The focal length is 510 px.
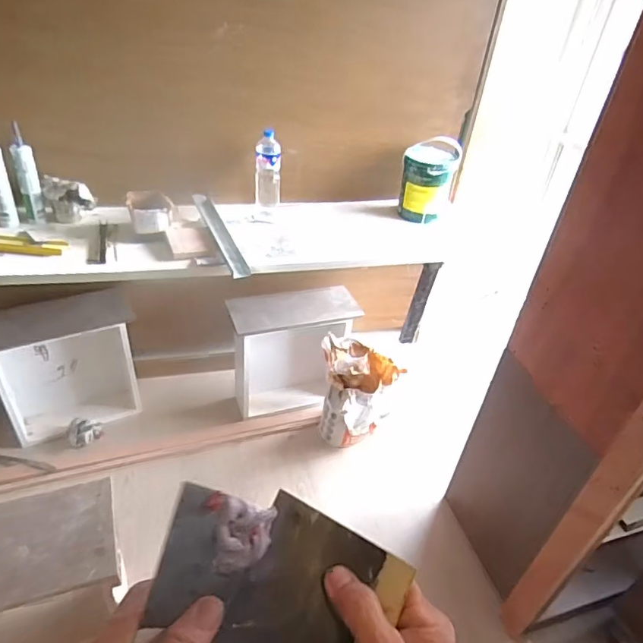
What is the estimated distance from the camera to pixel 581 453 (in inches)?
48.09

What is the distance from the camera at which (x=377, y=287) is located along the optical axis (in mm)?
2358

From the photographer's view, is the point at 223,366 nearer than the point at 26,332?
No

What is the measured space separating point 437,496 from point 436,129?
1344 mm

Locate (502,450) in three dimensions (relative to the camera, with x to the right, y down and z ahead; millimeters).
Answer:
(546, 390, 1507)

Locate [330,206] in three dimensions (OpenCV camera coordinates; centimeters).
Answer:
(3.5, -41.8, 188.1)

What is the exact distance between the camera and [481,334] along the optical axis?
87.91 inches

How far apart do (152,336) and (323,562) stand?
1705 millimetres

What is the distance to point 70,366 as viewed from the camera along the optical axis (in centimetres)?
194.9

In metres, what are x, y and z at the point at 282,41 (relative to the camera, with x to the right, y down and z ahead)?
(-0.118, -0.853, 1.608)

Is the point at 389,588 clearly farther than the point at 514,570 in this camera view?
No

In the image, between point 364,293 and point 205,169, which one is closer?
point 205,169

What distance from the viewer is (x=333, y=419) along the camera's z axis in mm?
1953

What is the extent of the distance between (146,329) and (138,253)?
44.0 cm

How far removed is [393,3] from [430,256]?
2.759 ft

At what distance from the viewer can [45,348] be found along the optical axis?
6.157 ft

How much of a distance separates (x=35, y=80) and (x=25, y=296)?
26.30 inches

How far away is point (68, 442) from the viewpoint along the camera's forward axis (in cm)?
187.8

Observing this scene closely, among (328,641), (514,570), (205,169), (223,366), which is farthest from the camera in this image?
(223,366)

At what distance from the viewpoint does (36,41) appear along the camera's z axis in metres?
1.596

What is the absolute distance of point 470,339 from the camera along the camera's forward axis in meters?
2.252

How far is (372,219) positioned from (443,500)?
1.074m

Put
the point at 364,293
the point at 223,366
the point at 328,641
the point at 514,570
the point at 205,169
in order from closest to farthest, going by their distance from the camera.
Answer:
the point at 328,641 < the point at 514,570 < the point at 205,169 < the point at 223,366 < the point at 364,293
